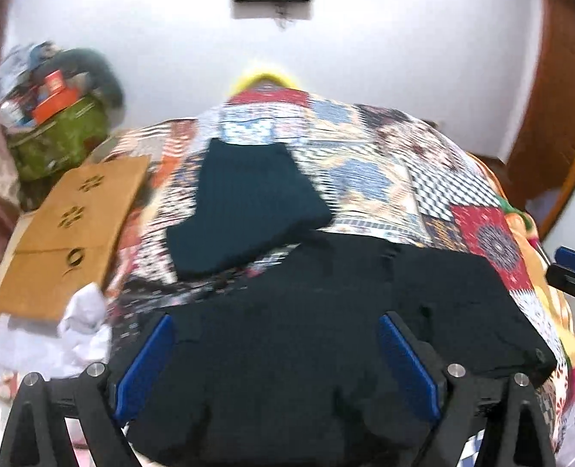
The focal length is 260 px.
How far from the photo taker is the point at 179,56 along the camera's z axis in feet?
3.70

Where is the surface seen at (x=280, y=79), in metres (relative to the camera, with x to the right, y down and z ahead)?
(-0.033, -0.884, 1.326)

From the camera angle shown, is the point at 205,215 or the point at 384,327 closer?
the point at 384,327

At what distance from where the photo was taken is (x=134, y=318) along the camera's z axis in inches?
10.92

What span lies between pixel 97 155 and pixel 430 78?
1.90 metres

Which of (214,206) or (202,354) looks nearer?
(202,354)

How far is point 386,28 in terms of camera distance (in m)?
1.11

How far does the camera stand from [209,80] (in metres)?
1.27

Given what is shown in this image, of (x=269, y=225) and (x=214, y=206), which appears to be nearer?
(x=269, y=225)

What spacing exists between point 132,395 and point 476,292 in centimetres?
33.9

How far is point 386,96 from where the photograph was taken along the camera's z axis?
1.45 metres

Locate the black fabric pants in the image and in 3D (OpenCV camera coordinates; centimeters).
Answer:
(317,344), at (2.7, 9.5, 21.2)

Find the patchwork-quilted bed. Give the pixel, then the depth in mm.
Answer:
(424,172), 488 mm

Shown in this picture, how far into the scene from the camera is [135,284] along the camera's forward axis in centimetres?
32.1

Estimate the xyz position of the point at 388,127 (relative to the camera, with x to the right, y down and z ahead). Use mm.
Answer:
(281, -294, 652)

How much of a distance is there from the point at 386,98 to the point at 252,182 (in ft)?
4.69

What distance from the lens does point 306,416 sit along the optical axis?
16.4 cm

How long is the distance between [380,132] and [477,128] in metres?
1.73

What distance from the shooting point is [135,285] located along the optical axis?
0.32 metres
